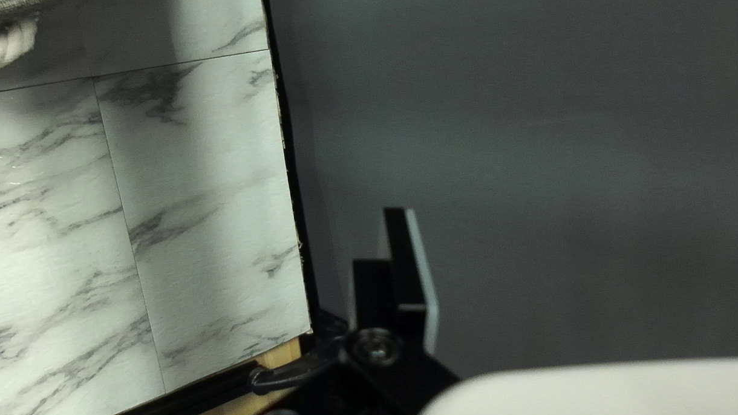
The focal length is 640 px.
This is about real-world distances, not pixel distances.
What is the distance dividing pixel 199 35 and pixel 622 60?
1.069 ft

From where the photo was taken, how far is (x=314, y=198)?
61.3cm

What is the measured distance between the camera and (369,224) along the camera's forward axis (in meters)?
0.565

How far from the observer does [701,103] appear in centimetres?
32.2

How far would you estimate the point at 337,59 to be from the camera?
532 mm

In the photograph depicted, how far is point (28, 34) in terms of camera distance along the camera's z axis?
1.201 ft

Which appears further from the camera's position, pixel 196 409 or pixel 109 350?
pixel 196 409

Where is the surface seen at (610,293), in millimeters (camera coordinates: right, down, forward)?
(144, 52, 394)

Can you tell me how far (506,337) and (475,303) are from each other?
0.034 m

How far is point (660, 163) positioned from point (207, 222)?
35.6 centimetres

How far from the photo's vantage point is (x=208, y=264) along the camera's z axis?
0.553 metres

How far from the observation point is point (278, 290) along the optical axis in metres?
0.600

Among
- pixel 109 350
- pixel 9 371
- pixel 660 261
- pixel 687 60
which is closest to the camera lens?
pixel 687 60

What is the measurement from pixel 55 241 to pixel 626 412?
1.580 ft

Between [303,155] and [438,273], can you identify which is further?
[303,155]

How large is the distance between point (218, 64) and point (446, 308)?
10.86 inches

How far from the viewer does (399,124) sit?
49.7 centimetres

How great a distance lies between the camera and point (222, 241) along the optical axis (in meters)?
0.557

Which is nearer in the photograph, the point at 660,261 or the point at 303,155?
the point at 660,261

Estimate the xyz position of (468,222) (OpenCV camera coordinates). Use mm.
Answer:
(72, 11, 471)

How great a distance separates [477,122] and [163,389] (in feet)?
1.149

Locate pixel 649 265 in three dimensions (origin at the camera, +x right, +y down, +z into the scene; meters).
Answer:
(0.156, 0.033, 0.368)

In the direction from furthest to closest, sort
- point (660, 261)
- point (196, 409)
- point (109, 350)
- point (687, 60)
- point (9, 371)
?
1. point (196, 409)
2. point (109, 350)
3. point (9, 371)
4. point (660, 261)
5. point (687, 60)
